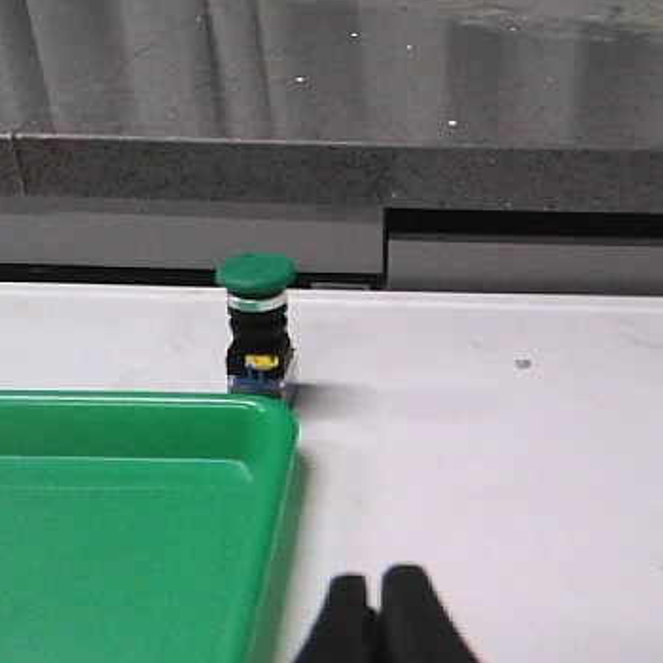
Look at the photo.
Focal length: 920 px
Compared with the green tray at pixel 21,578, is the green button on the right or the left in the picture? right
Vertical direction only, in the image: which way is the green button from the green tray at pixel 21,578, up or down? up
